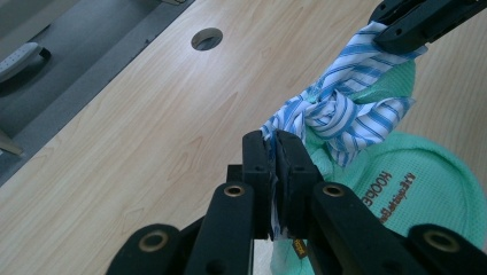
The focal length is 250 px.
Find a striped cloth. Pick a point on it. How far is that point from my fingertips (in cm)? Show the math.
Where the fingertips would meet: pixel (264, 154), depth ≈ 11.4 cm
Striped cloth: pixel (352, 125), depth ≈ 12.0 cm
Ahead = object depth - fingertip depth = 12.0 - 11.4 = 0.6 cm
Right of the fingertips ≈ 4.2 cm
Down from the fingertips ≈ -1.3 cm
Straight-line distance = sqrt(ahead^2 + right^2 + down^2) = sqrt(0.6^2 + 4.2^2 + (-1.3)^2) = 4.4 cm
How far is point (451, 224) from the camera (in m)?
0.20
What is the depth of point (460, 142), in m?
0.23
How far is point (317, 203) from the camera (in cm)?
6.7
